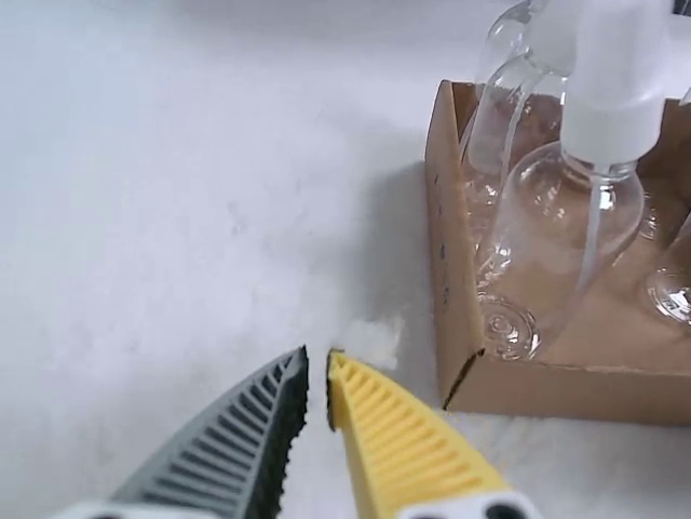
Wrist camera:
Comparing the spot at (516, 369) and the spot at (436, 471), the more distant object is the spot at (516, 369).
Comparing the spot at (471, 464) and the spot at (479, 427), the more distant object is the spot at (479, 427).
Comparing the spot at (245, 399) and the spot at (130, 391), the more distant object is the spot at (130, 391).
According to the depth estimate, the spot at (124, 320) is 19.8 cm from the camera.
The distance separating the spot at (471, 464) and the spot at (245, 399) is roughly 4.8 cm.
